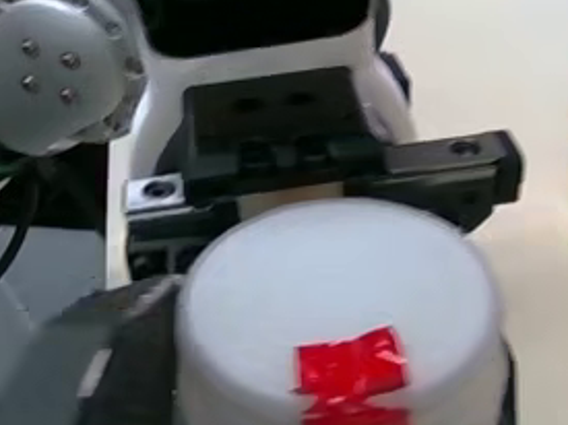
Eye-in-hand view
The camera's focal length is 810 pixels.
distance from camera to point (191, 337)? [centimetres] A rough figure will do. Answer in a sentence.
Point (191, 337) sits 9 centimetres from the camera.
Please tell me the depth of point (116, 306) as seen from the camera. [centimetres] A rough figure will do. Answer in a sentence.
Point (116, 306) appears at a camera distance of 9 centimetres.
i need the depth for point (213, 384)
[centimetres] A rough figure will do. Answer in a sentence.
The estimated depth of point (213, 384) from the camera is 9 centimetres.
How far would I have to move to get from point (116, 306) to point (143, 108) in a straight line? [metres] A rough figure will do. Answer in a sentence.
The segment joining point (116, 306) and point (143, 108) has a length of 0.09 metres.
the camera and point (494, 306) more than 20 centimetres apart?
Nope.
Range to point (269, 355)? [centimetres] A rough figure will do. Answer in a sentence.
From where the picture was taken, point (269, 355) is about 9 centimetres away.
